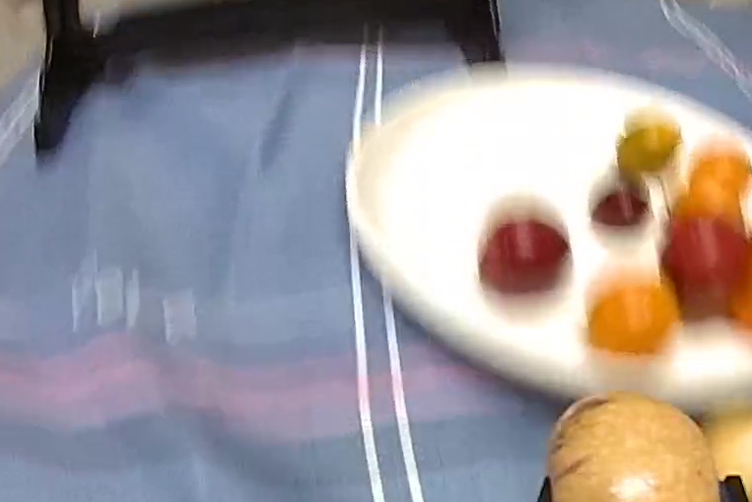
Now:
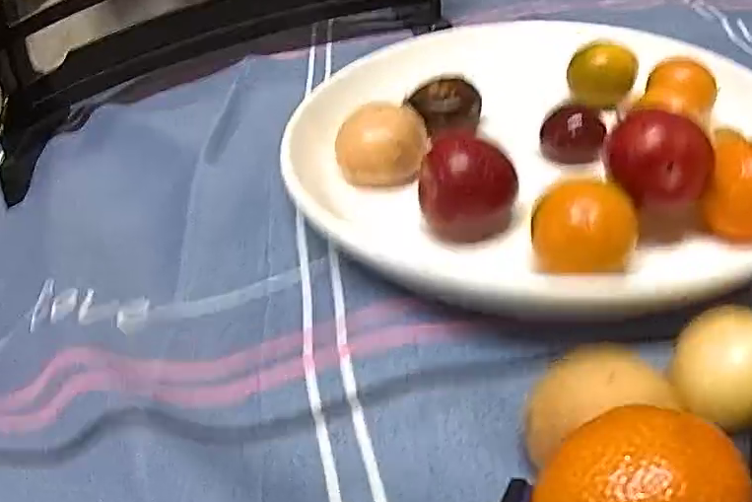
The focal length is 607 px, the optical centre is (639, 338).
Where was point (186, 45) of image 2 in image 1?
[241, 26]
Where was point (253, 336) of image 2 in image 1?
[304, 352]
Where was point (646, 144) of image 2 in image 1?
[693, 241]
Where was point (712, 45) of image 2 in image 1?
[748, 124]
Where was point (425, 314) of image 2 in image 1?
[472, 364]
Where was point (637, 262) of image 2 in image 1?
[664, 342]
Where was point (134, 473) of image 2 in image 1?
[180, 476]
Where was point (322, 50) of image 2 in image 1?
[373, 54]
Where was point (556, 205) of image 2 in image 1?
[607, 287]
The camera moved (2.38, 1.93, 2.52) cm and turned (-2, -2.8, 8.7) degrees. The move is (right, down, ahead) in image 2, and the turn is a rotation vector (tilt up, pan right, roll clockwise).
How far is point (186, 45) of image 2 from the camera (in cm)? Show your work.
In image 1: (241, 26)
Lens distortion: too large to triangulate
Estimated depth ~ 31.2 cm
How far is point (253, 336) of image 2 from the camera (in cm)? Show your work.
In image 1: (304, 352)
Lens distortion: too large to triangulate
Estimated depth ~ 18.8 cm
